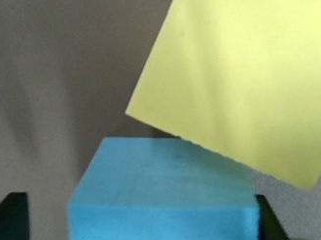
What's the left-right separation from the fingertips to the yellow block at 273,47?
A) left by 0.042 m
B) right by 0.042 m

B

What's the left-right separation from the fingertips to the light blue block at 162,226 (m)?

right by 0.011 m

